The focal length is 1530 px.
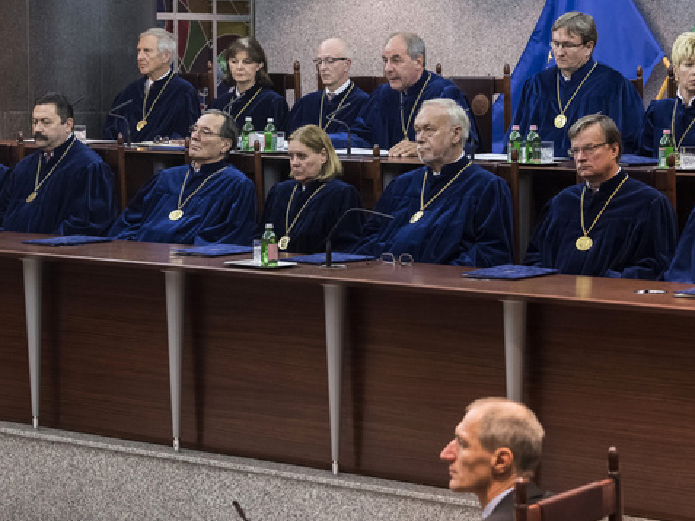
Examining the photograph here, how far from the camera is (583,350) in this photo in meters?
4.84

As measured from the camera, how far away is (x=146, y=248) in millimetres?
6190

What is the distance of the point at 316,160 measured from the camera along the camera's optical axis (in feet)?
21.7

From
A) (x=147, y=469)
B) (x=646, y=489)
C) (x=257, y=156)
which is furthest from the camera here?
(x=257, y=156)

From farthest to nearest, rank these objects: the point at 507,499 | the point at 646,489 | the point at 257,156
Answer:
the point at 257,156, the point at 646,489, the point at 507,499

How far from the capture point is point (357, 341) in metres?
5.39

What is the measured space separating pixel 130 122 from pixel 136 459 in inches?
172

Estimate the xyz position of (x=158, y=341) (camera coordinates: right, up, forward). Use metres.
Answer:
(-0.72, -0.31, 5.86)

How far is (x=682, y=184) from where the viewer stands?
6.54 m

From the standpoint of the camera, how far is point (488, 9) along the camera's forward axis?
10.4 meters

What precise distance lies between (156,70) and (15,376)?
3.59 m

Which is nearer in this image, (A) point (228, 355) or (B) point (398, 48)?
(A) point (228, 355)

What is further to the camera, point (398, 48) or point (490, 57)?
point (490, 57)

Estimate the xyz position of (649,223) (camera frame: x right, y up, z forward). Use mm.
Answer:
(1147, 141, 5804)

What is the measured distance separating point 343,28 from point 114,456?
5980 millimetres

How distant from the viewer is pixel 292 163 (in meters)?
6.60

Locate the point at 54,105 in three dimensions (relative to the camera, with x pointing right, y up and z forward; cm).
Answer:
(-146, 77, 768)

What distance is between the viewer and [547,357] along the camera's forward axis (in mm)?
4929

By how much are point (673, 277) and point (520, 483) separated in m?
3.43

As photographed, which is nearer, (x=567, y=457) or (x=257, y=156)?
(x=567, y=457)

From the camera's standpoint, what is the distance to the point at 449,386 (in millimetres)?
5137

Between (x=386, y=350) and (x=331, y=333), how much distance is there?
0.66ft

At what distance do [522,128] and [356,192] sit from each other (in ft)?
6.18
